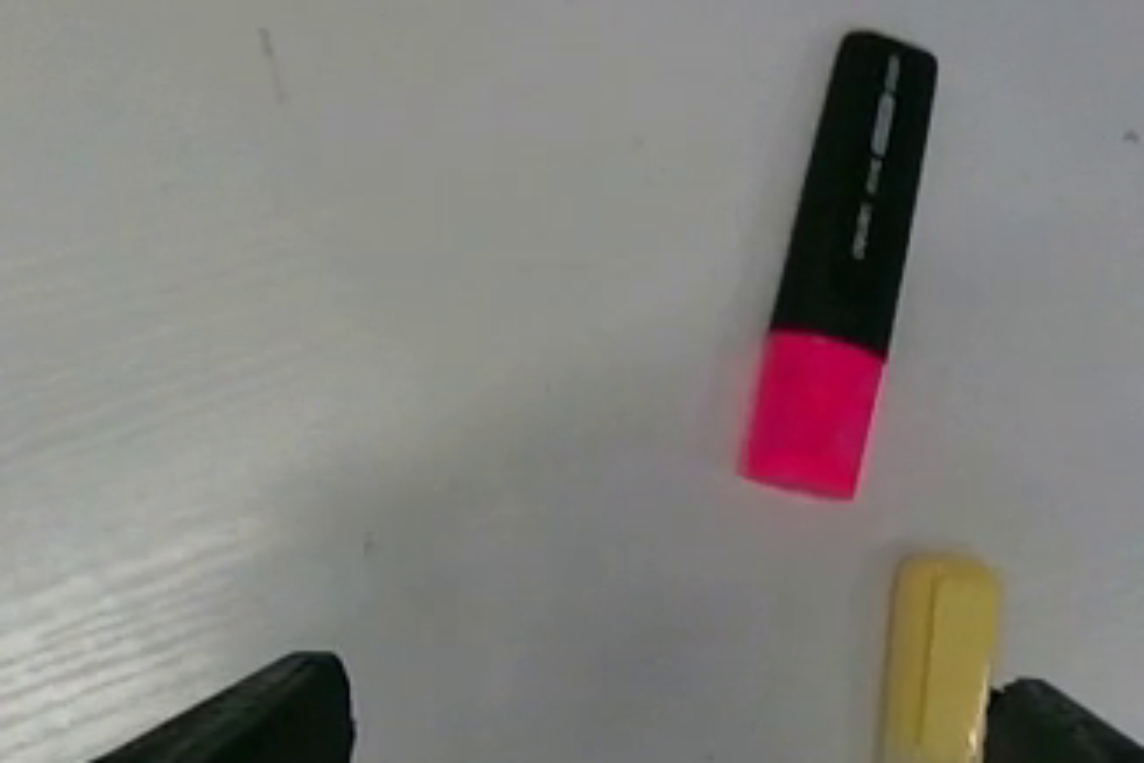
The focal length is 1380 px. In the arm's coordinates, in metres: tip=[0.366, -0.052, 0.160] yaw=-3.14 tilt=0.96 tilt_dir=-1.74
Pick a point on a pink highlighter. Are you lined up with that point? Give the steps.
Pink highlighter: at (837, 264)
Spot straight below the gripper: (519, 661)
Offset right in the picture ≈ 0.067 m
Offset up in the picture ≈ 0.088 m
Picture right, in the arm's axes = (cos(yaw), sin(yaw)) = (cos(-3.14), sin(-3.14)) = (-1.000, -0.002)
Picture up, in the arm's axes = (-sin(yaw), cos(yaw)) = (0.002, -1.000)
Move = offset right * picture right + offset up * picture up = 0.067 * (-1.000, -0.002) + 0.088 * (0.002, -1.000) = (-0.067, -0.088) m
Goal = tip + move = (0.366, -0.052) + (-0.067, -0.088) = (0.299, -0.140) m
Length of the move = sqrt((-0.067)^2 + (-0.088)^2) = 0.111 m
Lined up (within 0.02 m)? 0.111 >= 0.02, so no
